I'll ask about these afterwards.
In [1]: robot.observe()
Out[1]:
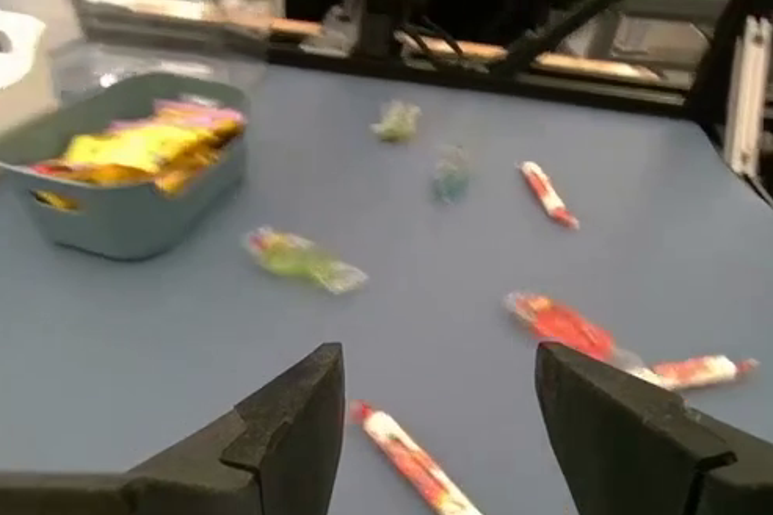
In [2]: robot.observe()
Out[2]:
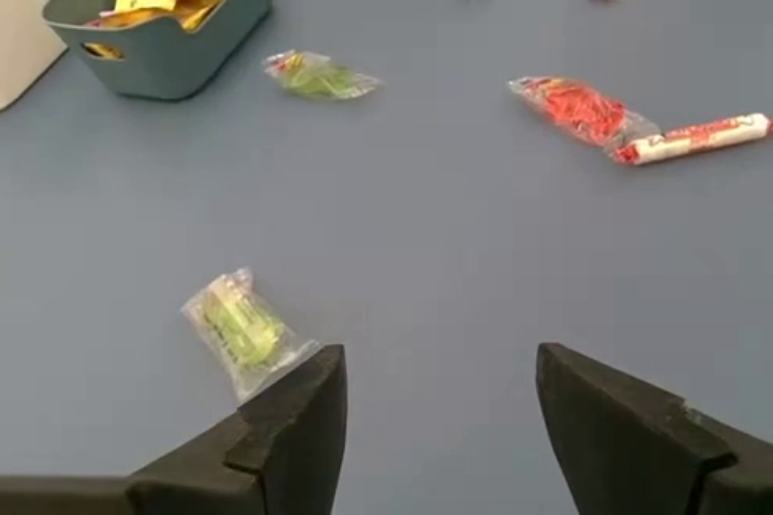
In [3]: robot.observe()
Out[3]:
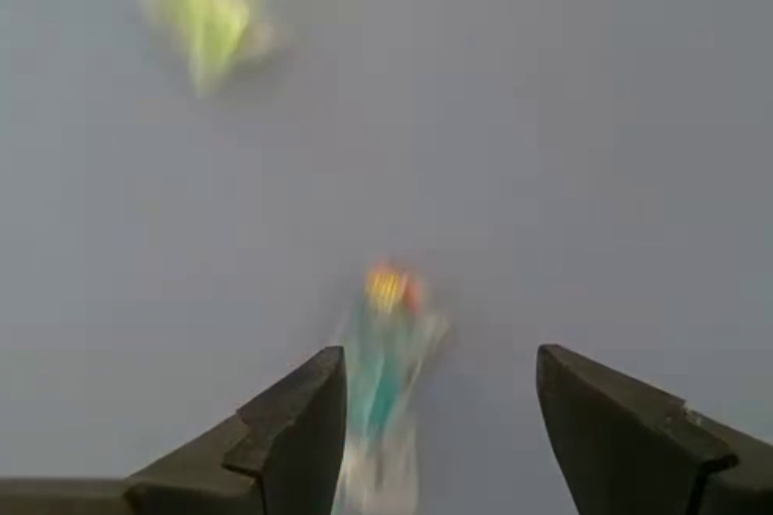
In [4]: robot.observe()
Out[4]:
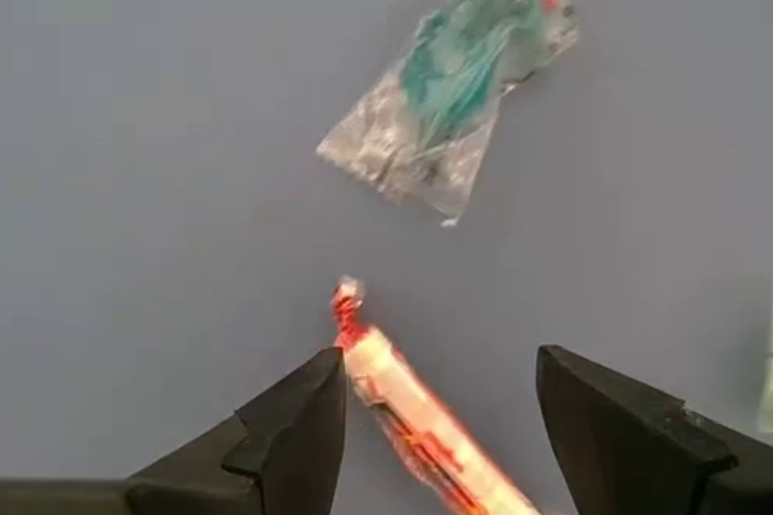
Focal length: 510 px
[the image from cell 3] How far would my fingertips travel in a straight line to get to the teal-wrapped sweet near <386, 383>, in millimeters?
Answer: 36 mm.
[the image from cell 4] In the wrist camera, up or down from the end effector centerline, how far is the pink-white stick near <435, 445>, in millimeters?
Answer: Down: 18 mm.
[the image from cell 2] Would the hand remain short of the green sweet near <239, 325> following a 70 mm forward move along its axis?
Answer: Yes.
